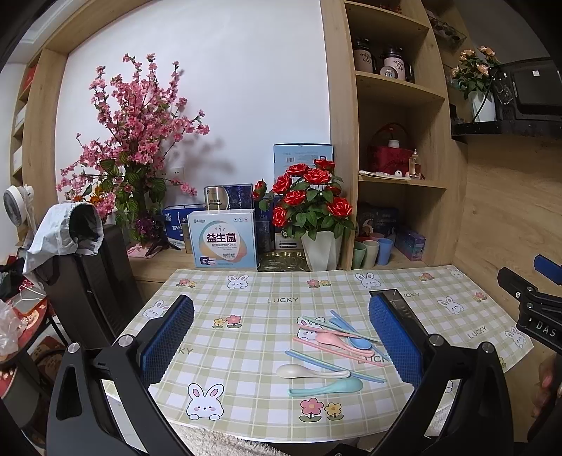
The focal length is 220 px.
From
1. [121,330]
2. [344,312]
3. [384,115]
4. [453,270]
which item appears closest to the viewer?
[344,312]

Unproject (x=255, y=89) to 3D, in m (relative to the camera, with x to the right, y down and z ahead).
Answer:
(-0.118, -0.721, 0.912)

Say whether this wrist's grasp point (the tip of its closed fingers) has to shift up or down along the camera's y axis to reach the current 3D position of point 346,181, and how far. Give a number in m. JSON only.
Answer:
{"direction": "up", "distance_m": 0.226}

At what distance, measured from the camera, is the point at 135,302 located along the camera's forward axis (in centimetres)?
77.3

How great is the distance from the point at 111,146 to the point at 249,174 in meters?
0.780

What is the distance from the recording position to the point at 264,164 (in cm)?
103.6

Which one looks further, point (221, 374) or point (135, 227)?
point (135, 227)

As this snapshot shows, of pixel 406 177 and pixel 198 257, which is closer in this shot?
pixel 406 177

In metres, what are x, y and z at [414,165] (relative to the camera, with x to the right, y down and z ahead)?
(0.557, -0.279, 0.737)

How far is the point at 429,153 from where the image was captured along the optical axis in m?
0.753

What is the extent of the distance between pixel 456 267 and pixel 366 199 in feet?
1.893

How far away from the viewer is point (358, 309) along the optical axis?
0.566m

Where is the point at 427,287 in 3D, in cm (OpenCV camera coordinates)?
(53.0, 19.6, 62.5)

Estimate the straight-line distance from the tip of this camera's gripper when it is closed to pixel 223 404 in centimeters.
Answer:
34.5

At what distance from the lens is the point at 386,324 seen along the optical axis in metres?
0.089

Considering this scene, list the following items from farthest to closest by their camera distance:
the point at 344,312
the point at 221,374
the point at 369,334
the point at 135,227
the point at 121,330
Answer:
the point at 135,227 → the point at 121,330 → the point at 344,312 → the point at 369,334 → the point at 221,374

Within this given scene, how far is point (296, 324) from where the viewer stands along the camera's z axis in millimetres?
525

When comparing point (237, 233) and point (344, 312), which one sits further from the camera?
point (237, 233)

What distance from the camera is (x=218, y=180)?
1.067 meters

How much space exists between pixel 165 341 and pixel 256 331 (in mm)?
469

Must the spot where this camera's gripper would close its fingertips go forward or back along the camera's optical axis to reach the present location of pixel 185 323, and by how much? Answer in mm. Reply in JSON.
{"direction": "back", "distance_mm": 31}

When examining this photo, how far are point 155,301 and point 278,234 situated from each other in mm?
632

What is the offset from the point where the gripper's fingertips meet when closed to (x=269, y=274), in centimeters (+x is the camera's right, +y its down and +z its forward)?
(-3.7, 11.6, 65.4)

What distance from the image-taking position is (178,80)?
0.880m

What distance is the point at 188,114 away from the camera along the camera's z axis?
37.53 inches

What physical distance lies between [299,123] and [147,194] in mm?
929

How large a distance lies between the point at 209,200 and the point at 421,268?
0.961m
